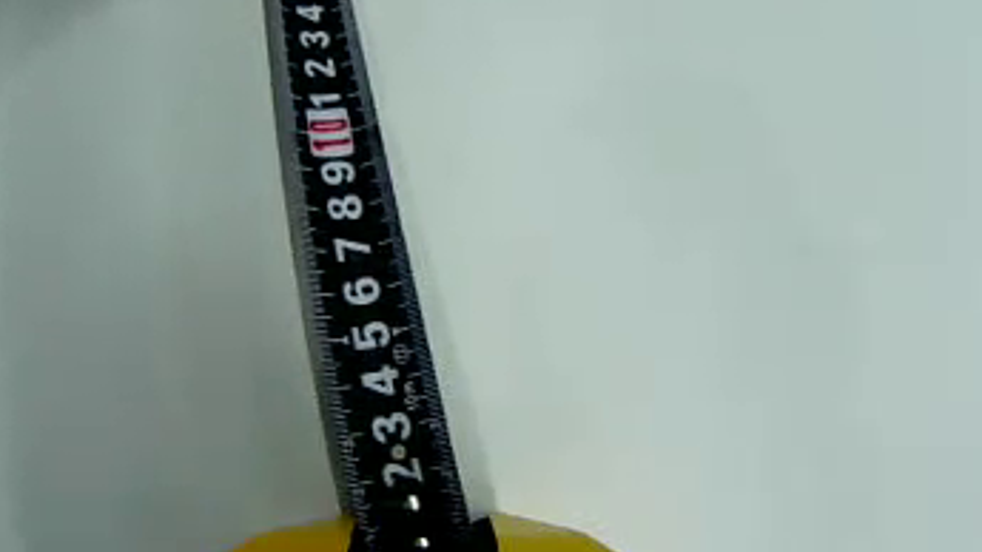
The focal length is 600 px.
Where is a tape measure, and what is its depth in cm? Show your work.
Location: (365, 331)
Edges: (292, 226), (395, 202)
Apparent size = sqrt((395 - 292)^2 + (226 - 202)^2) = 106 px
True size ≈ 2.3 cm
Distance = focal length * true size / apparent size = 600 * 2.3 / 106 = 13.0 cm
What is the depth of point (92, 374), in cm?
13.7
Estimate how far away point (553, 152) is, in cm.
15.0
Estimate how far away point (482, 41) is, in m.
0.16
